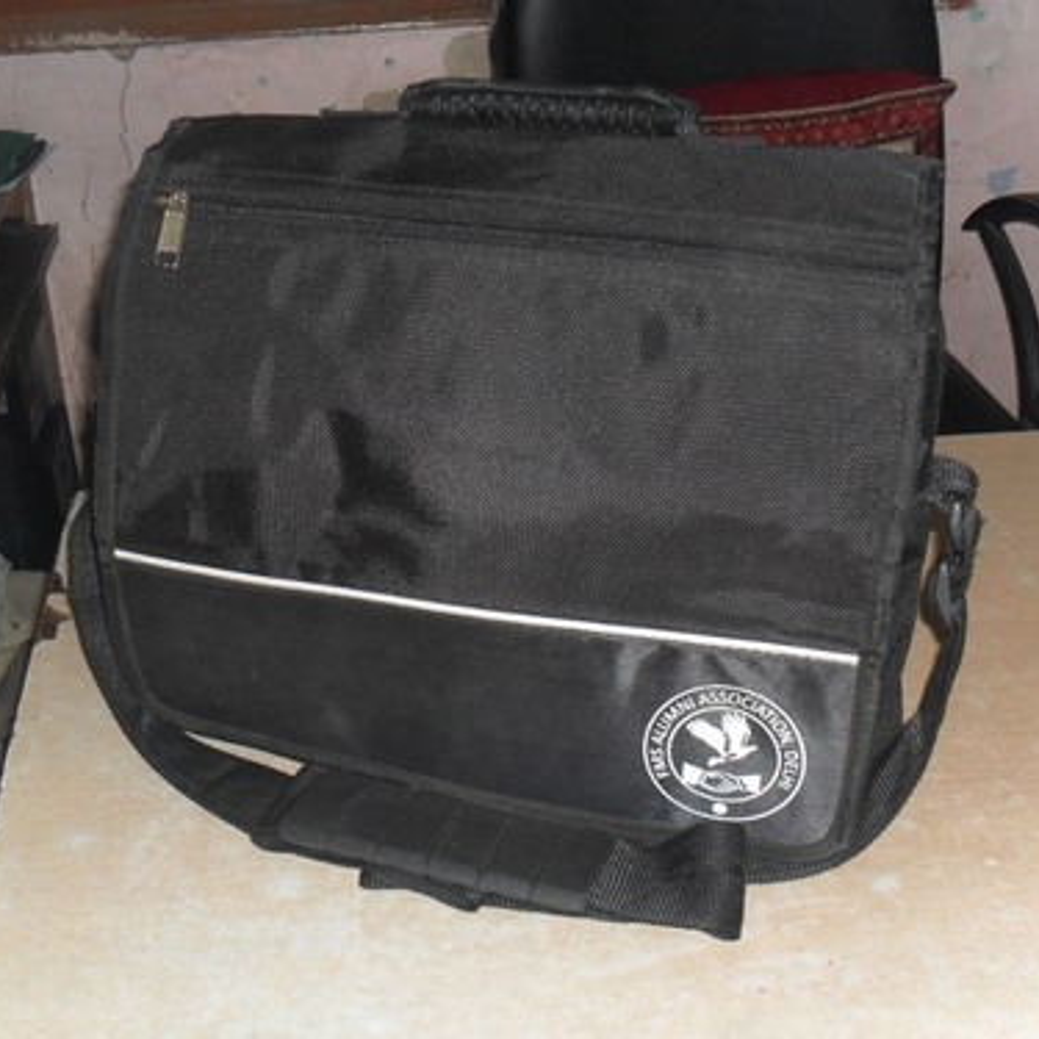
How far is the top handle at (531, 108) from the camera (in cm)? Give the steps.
Opposite edges: (398, 98), (698, 115)
Real size: about 14.2 cm
Apparent size = sqrt((698 - 398)^2 + (115 - 98)^2) = 300 px
Focal length: about 1760 px
Distance = focal length * real size / apparent size = 1760 * 14.2 / 300 = 83.3 cm
